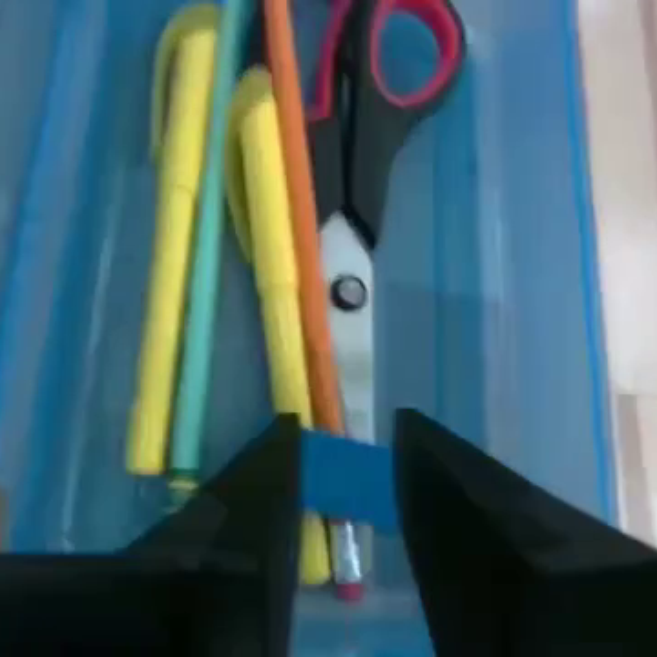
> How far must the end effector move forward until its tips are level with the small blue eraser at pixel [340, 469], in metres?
0.035 m in the pointing direction.
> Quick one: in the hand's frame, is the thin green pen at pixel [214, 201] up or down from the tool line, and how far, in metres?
For the arm to point straight at the thin green pen at pixel [214, 201], its up/down shift in gripper coordinates is 0.034 m up.
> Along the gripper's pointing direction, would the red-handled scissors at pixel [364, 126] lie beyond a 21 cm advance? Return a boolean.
False
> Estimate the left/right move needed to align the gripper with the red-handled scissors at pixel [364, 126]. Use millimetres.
12 mm to the right to line up with the red-handled scissors at pixel [364, 126].
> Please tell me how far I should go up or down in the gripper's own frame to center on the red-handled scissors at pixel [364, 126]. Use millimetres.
For the arm to point straight at the red-handled scissors at pixel [364, 126], its up/down shift in the end effector's frame is 53 mm up.
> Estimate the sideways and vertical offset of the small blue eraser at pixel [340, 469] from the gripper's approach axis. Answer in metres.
In the gripper frame, pointing the fingers straight at the small blue eraser at pixel [340, 469] calls for a shift of 0.002 m to the right and 0.029 m down.
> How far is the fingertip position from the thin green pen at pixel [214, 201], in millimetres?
Close to 84 mm.
